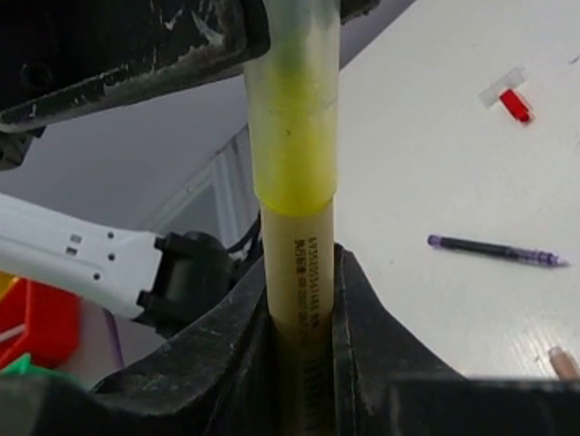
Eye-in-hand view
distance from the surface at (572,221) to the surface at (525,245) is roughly 4 cm
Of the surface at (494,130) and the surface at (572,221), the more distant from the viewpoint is the surface at (494,130).
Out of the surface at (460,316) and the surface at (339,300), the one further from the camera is the surface at (460,316).
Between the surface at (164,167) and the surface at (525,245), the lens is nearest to the surface at (525,245).
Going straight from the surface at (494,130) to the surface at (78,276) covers 36 cm.
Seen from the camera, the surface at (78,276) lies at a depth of 50 cm.
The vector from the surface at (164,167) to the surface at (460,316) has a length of 49 cm.
